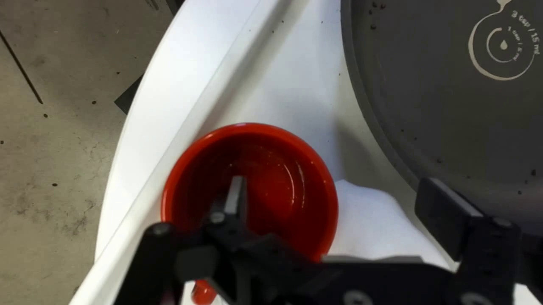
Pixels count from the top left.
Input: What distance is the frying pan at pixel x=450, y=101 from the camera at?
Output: 25.1 centimeters
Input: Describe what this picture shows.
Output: A black gripper is over a glossy red bowl on a white surface, with part of a dark pan to the right and a speckled grey floor to the left.
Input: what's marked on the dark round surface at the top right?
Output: It has a light drop-shaped outline with rings inside it and small measurement text beside it.
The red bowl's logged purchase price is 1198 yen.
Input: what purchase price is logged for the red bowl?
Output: 1198 yen
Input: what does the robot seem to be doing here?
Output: reaching for or handling the red bowl
